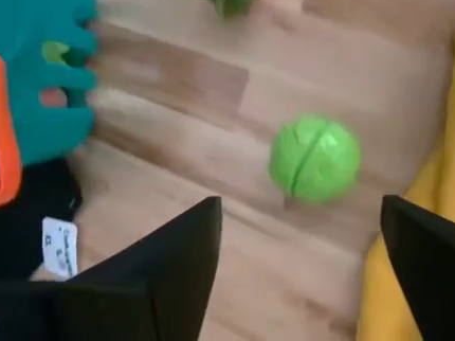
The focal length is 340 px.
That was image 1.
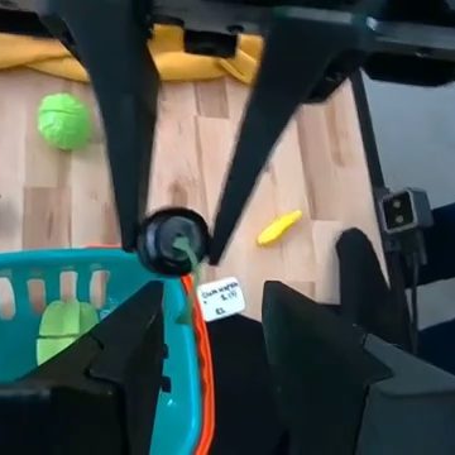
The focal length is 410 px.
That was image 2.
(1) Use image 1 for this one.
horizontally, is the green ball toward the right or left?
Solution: right
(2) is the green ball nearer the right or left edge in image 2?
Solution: left
